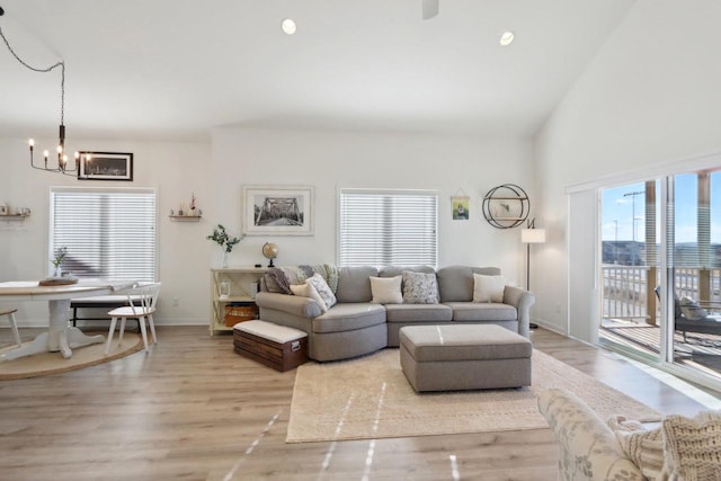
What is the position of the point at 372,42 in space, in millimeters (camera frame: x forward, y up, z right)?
(3883, 2181, 130)

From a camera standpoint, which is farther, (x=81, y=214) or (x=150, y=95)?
(x=81, y=214)

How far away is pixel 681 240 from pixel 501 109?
8.76ft

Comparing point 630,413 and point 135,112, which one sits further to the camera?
point 135,112

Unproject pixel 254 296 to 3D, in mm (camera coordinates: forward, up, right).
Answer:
(4891, -780, -1475)

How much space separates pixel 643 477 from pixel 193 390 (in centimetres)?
310

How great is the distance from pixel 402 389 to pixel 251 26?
3863 millimetres

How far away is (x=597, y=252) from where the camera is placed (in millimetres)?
4387

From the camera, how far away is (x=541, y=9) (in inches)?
143

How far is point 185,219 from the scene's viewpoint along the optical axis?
544 cm

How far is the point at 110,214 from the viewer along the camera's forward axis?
5375 millimetres

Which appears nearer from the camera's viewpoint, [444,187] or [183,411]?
[183,411]

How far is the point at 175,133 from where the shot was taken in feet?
17.2

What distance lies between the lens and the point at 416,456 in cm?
211

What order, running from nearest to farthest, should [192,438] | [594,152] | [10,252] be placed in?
1. [192,438]
2. [594,152]
3. [10,252]

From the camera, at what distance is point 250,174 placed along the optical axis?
5.18 meters

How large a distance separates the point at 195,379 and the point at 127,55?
11.6ft

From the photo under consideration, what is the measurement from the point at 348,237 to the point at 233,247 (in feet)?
5.55

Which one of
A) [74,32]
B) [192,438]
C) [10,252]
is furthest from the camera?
[10,252]

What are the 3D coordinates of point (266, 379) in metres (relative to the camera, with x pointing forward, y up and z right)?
(3.30, -1.30, -0.88)

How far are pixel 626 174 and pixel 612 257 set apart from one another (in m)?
1.06

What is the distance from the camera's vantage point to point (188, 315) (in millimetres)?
5438

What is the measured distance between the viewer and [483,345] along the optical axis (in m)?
2.97
